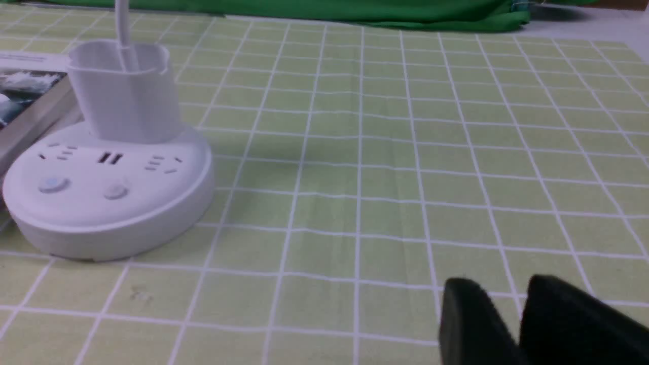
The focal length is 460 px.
Tell me how far into the scene the point at (394, 193) sits, measured from the camera. [cm] Just the number.
Answer:
35.9
How distant is the point at (44, 166) from the point at (394, 193) (cm)? Just the number.
Answer:
24.8
need distance the point at (295, 222) to the point at (31, 16)
[cm] Just the number.
Answer:
50.8
At what distance from the camera does the point at (53, 50) appear (cm)? Just the number.
Answer:
52.0
How much distance separates the camera from the point at (31, 16) (cm)? Just the number.
Answer:
58.9
dist the point at (481, 273) to the point at (53, 50) (cm)? Just the number.
Answer:
51.3
